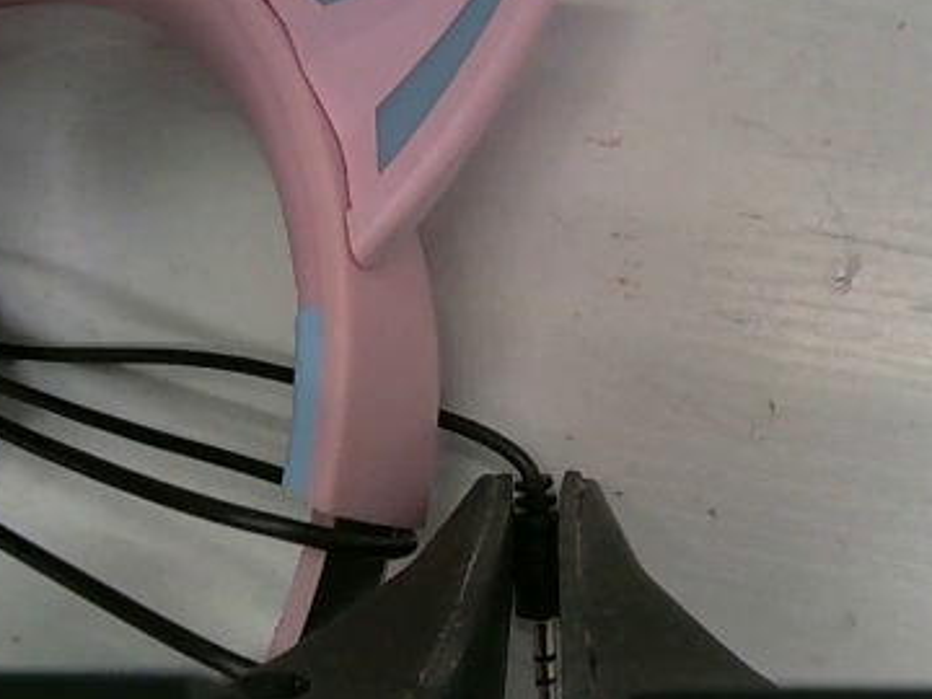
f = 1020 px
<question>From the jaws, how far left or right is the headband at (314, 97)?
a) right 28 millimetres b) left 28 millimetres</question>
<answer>b</answer>
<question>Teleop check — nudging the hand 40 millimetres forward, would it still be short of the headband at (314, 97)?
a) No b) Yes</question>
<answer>a</answer>
